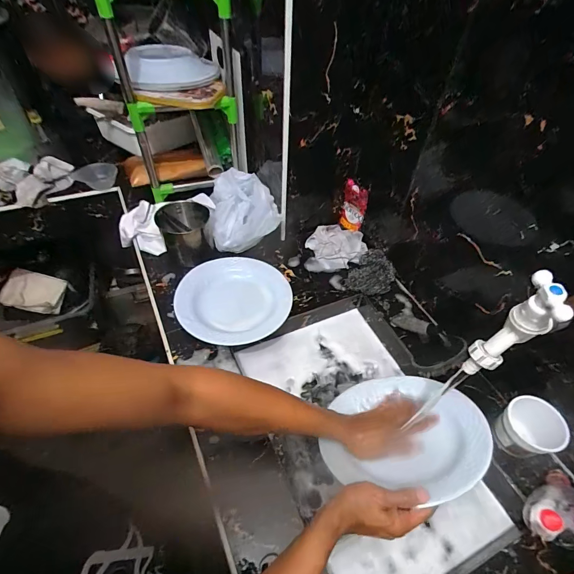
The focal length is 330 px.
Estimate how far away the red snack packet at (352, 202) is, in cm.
87.5
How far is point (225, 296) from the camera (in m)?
0.722
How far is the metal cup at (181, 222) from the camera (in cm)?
80.8
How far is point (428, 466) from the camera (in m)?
0.510
